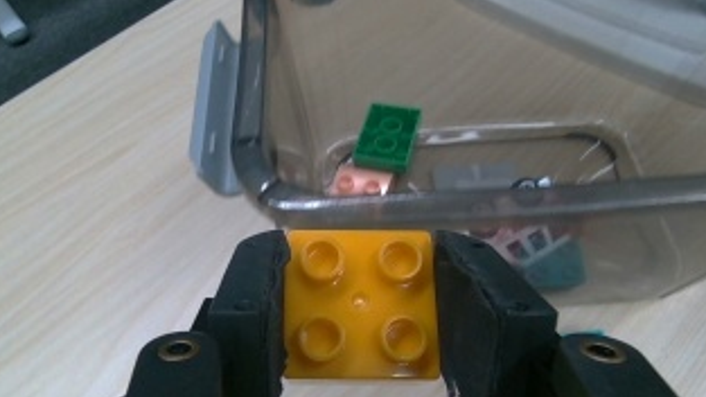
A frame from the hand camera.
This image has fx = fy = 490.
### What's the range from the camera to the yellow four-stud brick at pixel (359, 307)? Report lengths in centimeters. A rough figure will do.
11 cm

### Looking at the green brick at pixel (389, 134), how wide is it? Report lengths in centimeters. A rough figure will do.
3 cm

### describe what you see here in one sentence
a black gripper is holding a yellow-orange toy brick in front of a see-through plastic bin with a few other toy bricks in it, on a light wooden surface.

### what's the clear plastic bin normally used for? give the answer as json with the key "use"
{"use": "storing things"}

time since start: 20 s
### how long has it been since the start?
it's been 20 seconds since the start.

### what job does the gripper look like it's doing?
it seems to be moving toy bricks into or out of a plastic bin.

